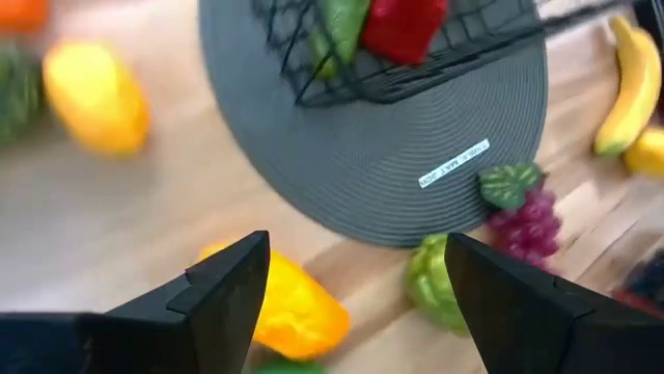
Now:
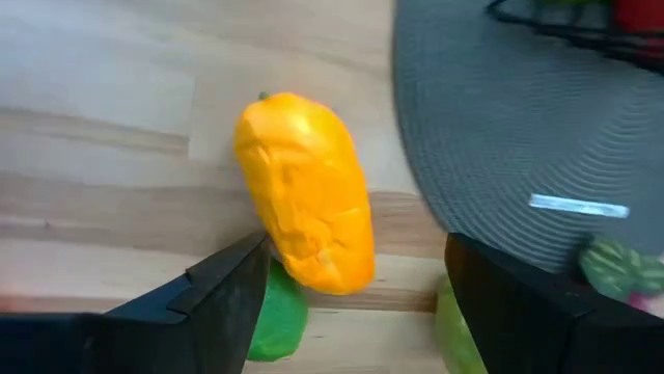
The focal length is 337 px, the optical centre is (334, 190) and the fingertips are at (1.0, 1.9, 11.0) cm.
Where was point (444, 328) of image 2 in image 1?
[429, 310]
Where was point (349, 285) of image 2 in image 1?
[330, 336]
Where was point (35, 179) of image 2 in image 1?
out of view
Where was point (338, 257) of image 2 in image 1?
[311, 325]
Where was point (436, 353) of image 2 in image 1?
[444, 330]
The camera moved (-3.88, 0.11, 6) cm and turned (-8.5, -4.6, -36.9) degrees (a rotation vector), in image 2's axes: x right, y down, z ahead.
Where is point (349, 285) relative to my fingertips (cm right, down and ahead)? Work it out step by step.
Match in image 1: (330, 336)
Lens distortion: small
Without the rotation = (330, 336) rotated by (8.5, 4.6, 36.9) degrees = (288, 261)
Disparity in x = 288 - 349 = -61 px
Pixels from centre = 288 - 334 = -46 px
Depth = (focal length · move right - pixels from centre · move ahead) / disparity = (337 · (-3.88) - (-46) · 6) / (-61) = (-1307.56 - (-276)) / (-61) = -1031.56 / (-61) = 16.9 cm
Right of the camera = (x - centre x) · depth / focal length = (349 - 334) · 16.9 / 337 = 0.8 cm
Down from the camera = (y - centre y) · depth / focal length = (285 - 190) · 16.9 / 337 = 4.8 cm
From the fingertips = (right, down, depth) - fingertips = (0.8, 4.8, 16.9) - (1.0, 1.9, 11.0) = (-0.2, 2.9, 5.9) cm
If I closed now, would that point be between the fingertips? no
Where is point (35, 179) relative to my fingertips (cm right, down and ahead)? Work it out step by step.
Match in image 1: out of view, so can't triangulate
Depth by eye ≈ 16.3 cm
Right of the camera = (x - centre x) · depth / focal length = (35 - 334) · 16.3 / 337 = -14.5 cm
Down from the camera = (y - centre y) · depth / focal length = (179 - 190) · 16.3 / 337 = -0.5 cm
From the fingertips = (right, down, depth) - fingertips = (-14.5, -0.5, 16.3) - (1.0, 1.9, 11.0) = (-15.5, -2.4, 5.3) cm
If I closed now, would that point be between the fingertips? no
